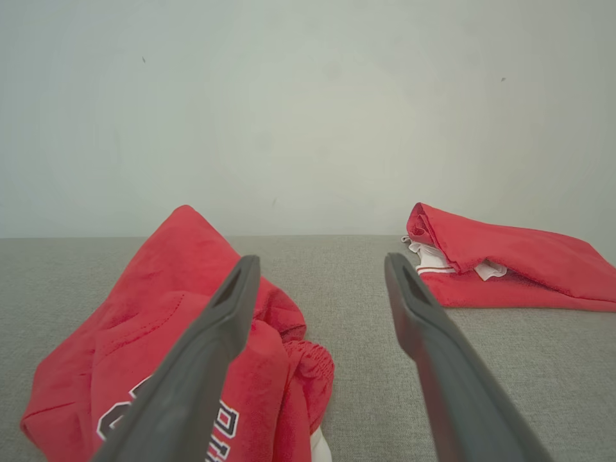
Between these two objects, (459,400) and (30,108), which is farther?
(30,108)

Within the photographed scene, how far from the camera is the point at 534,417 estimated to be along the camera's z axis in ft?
0.577

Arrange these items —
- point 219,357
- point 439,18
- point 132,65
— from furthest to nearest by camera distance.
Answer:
point 132,65 > point 439,18 > point 219,357

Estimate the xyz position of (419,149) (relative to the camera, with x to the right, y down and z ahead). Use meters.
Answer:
(0.194, -0.142, 0.534)

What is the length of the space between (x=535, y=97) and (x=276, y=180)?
453 mm

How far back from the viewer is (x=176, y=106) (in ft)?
1.826

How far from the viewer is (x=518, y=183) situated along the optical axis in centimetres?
53.2

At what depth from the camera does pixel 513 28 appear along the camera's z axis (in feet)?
1.484

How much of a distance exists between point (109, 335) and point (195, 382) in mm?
147

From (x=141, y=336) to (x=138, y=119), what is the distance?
0.506 meters

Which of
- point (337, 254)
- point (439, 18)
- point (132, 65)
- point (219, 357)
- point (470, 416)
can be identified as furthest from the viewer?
point (132, 65)

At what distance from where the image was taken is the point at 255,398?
13.9 centimetres

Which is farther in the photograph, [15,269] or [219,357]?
[15,269]

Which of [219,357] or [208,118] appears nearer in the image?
[219,357]

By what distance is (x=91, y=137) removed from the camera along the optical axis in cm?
59.3

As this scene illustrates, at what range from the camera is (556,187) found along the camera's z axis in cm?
52.5

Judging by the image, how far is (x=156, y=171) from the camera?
60.3 cm

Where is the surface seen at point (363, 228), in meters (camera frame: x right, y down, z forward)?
(0.108, -0.005, 0.598)

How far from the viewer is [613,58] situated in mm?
444

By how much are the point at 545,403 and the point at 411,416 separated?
9.3 cm

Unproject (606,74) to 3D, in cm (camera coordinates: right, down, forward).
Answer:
(47.1, -25.1, 45.3)

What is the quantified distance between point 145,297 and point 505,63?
0.578m

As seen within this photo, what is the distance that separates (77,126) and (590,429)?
2.574ft
